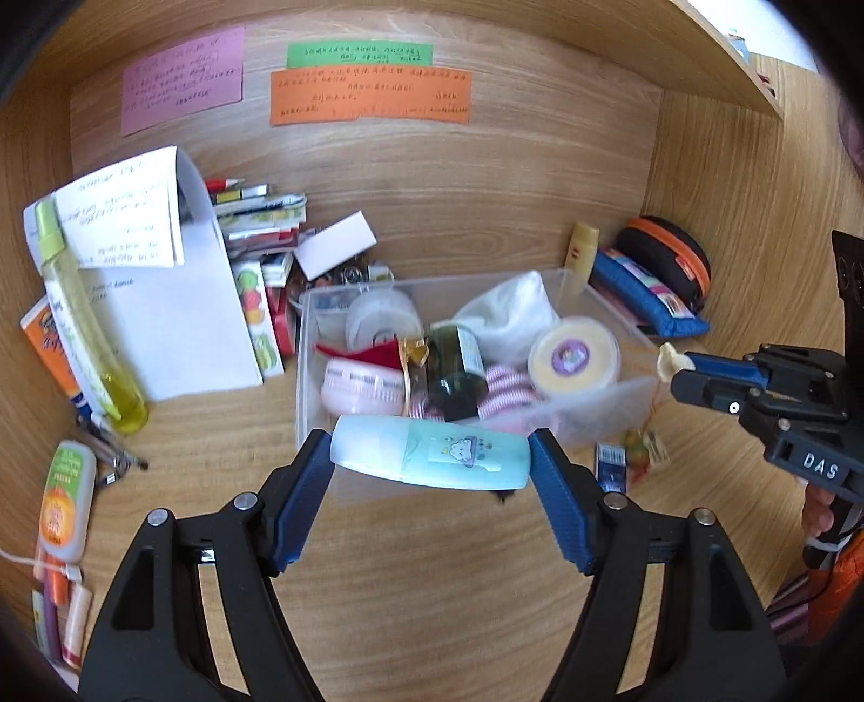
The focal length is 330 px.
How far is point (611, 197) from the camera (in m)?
0.408
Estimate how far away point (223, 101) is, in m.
0.206
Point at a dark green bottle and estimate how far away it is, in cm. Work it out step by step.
Position in the image: (457, 386)
Opposite edges: (426, 377), (482, 366)
Size in the image = sqrt((482 - 426)**2 + (377 - 366)**2) = 57 px
Actual size ~ 3.7 cm
Distance = focal length * actual size / size in the image = 330 * 3.7 / 57 = 21.4 cm
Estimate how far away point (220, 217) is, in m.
0.217
